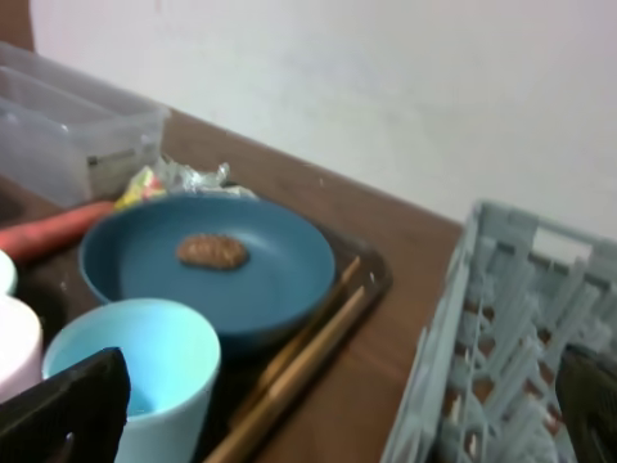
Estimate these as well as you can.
If this image were a map with north pointing down, which of the light-blue cup or the carrot would lie further north?
The light-blue cup.
Looking from the camera, should the label 'the light-blue cup is on the right of the carrot' be rejected?
No.
If this photo were printed on thin paper and viewed from the back against a light, which side would the light-blue cup be on, right or left?
Right.
If this photo were rotated 90 degrees counterclockwise, would the brown serving tray at [54, 290] end up nearer the bottom or top?
Bottom.
With the gripper at the image centre, which of its sides is less likely to bump the carrot, left or right?
Right.
